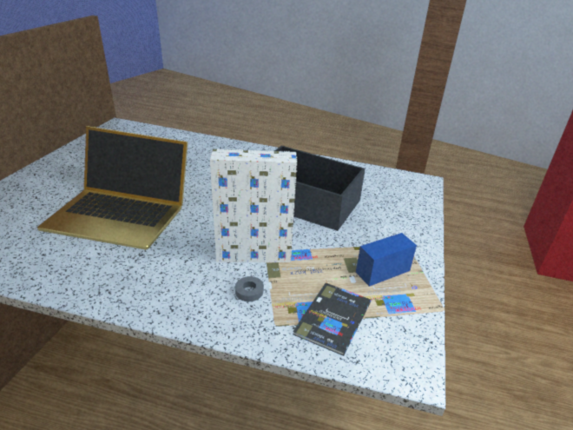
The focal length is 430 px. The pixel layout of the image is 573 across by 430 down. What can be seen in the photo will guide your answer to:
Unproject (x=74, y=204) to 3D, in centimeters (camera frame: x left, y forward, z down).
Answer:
(60.9, 131.0, -3.0)

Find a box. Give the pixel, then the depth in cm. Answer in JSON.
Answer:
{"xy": [253, 204], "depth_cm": 104.1}

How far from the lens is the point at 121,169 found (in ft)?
4.41

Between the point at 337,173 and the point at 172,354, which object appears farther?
the point at 172,354

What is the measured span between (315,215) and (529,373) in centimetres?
118.1

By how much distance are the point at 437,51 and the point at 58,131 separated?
1.68m

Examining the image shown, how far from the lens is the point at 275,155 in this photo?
1.00 meters

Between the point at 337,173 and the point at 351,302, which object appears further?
the point at 337,173

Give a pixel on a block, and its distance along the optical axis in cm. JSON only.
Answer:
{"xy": [385, 259], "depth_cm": 105.0}

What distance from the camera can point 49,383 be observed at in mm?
1626

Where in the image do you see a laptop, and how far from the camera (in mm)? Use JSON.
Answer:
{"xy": [124, 189], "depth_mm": 1355}

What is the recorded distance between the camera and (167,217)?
1.27 m

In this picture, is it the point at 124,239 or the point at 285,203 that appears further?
the point at 124,239

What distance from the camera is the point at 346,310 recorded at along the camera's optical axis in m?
0.99

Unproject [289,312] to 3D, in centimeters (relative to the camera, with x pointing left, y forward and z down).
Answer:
(-0.8, 100.0, 22.4)

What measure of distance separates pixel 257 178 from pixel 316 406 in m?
0.97

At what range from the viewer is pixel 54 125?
62.39 inches

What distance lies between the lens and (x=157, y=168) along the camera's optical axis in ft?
4.34

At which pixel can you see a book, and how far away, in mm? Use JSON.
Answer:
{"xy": [332, 319], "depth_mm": 972}

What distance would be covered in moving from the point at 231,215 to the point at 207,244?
0.589 ft

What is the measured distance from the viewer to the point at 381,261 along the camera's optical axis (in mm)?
1047
